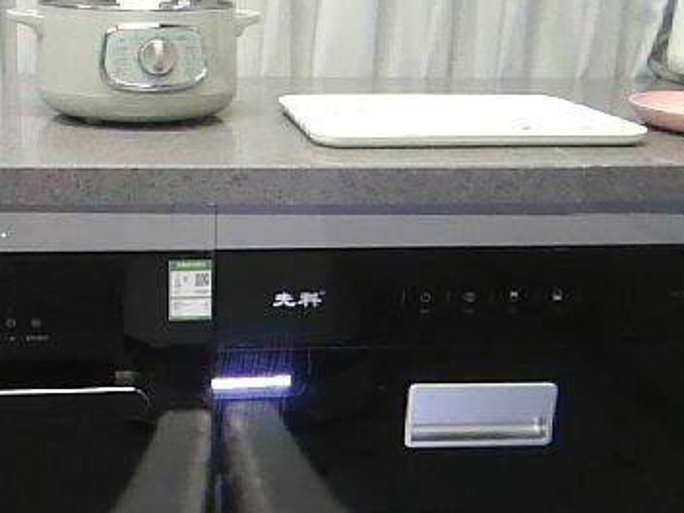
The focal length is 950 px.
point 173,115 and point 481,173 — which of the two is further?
point 173,115

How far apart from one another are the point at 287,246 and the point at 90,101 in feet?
0.936

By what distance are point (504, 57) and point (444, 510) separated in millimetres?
792

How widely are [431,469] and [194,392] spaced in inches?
10.96

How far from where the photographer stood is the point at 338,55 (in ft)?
5.029

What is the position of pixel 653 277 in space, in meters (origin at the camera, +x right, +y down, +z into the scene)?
(0.321, 0.021, 1.061)

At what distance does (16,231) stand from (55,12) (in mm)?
280

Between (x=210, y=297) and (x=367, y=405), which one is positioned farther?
(x=367, y=405)

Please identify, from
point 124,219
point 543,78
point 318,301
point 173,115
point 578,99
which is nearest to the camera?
point 124,219

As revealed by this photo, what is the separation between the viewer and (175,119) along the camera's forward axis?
1066 millimetres

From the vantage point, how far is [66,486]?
98.2 centimetres

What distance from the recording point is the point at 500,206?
0.986 meters

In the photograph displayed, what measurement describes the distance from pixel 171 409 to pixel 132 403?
0.046 metres

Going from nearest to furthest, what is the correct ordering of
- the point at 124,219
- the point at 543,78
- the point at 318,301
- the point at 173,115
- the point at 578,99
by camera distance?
the point at 124,219
the point at 318,301
the point at 173,115
the point at 578,99
the point at 543,78

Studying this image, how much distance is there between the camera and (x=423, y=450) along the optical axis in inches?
42.10

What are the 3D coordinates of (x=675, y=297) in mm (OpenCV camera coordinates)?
(346, 42, 1074)

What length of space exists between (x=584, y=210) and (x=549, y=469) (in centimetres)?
30.0

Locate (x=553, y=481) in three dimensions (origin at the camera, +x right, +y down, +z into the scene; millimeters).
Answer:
(230, 248, 1116)

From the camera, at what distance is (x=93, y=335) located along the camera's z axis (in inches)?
37.21

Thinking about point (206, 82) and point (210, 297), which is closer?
point (210, 297)

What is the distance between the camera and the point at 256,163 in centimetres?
93.4

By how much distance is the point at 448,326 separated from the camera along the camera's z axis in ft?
3.373

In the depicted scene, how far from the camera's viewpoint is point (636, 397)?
3.621 feet
